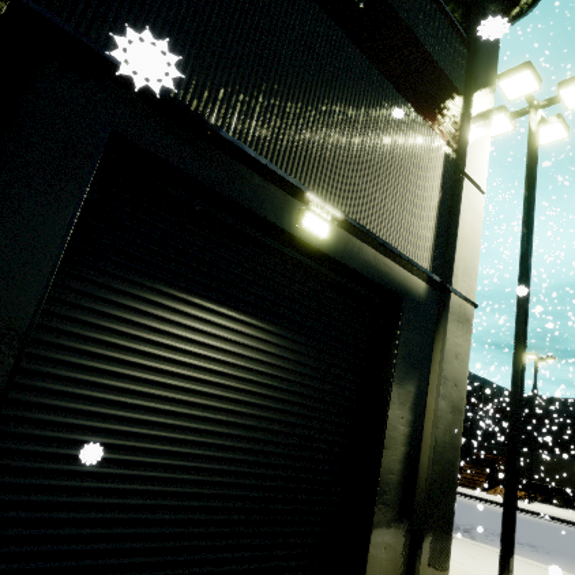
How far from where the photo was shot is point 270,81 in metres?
5.80

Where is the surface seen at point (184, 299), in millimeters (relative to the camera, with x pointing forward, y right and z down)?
(5096, -1159, 143)

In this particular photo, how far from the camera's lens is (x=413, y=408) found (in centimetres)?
710

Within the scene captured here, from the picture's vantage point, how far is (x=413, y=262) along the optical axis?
7044 mm

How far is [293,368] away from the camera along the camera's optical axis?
600 centimetres

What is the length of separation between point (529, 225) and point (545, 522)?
19943mm

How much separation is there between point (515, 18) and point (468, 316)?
880cm

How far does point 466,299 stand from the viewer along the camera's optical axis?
806 cm

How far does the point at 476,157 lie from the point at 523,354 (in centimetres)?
417

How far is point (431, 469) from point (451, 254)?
387cm

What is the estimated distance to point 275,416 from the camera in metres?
5.73

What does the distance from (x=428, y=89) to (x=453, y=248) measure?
3.13 m

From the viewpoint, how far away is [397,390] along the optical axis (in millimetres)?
6866

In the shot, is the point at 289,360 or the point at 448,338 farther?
the point at 448,338

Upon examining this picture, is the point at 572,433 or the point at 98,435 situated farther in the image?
the point at 572,433

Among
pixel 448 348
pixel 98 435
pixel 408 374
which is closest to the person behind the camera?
pixel 98 435

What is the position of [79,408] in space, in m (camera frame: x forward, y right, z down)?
(4.30, -1.97, 1.16)

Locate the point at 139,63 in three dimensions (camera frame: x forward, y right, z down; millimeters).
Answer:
(1184, -378, -578)

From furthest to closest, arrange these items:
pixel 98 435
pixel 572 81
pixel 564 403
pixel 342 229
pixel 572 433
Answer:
1. pixel 564 403
2. pixel 572 433
3. pixel 572 81
4. pixel 342 229
5. pixel 98 435

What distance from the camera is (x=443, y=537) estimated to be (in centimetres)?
694

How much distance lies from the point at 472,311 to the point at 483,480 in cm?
2804

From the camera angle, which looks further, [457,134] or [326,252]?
[457,134]

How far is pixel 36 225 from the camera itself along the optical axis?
12.9 feet
